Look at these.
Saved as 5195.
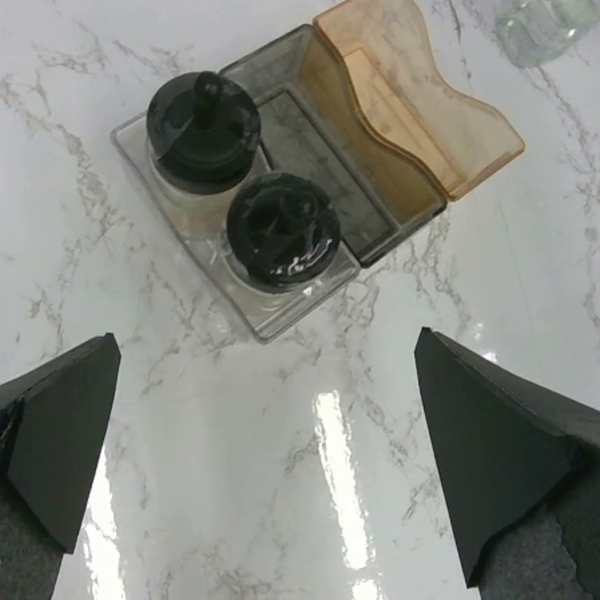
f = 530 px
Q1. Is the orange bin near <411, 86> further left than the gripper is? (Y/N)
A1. N

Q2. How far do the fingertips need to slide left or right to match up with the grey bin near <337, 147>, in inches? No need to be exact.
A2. right 2

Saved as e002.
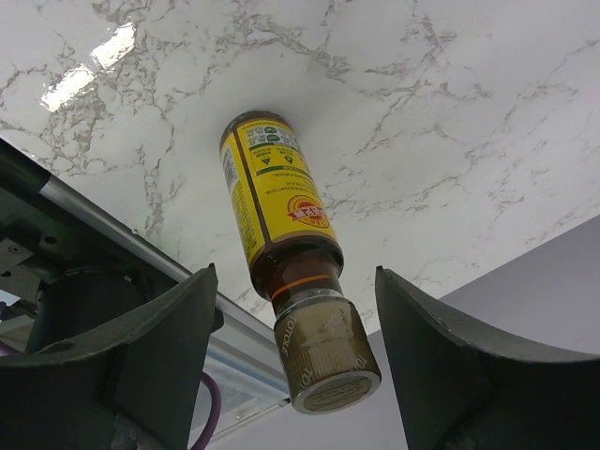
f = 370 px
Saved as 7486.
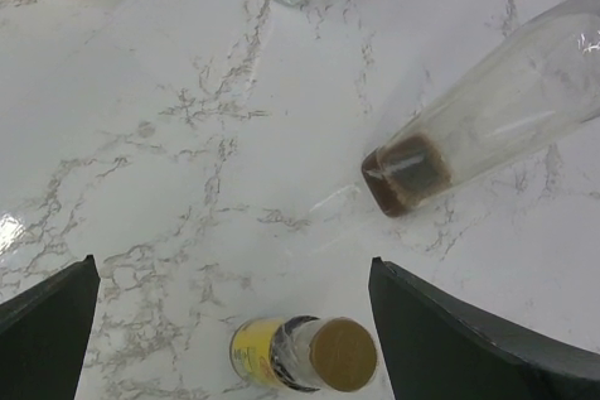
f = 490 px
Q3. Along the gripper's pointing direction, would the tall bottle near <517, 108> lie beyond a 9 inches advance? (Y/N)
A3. N

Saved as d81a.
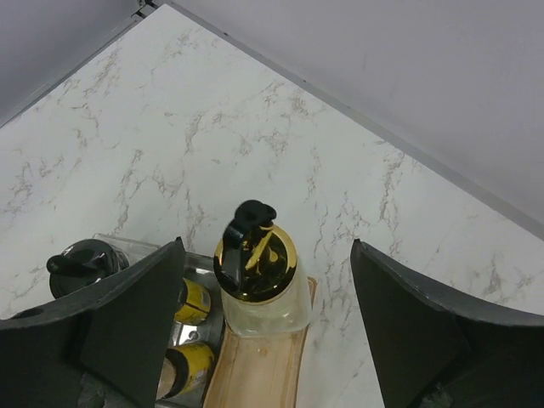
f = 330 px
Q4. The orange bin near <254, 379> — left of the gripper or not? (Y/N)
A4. Y

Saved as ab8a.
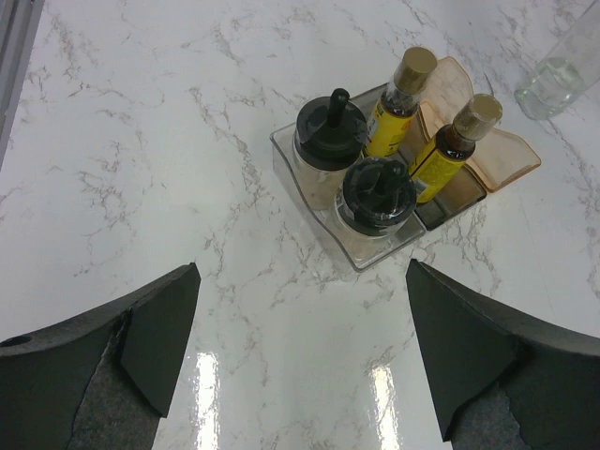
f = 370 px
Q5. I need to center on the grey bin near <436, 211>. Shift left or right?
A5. right

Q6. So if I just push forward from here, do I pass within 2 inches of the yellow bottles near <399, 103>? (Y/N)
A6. N

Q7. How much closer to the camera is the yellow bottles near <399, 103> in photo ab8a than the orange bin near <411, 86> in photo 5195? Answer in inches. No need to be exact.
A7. 4

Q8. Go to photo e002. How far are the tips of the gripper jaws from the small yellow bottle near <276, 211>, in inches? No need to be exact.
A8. 1

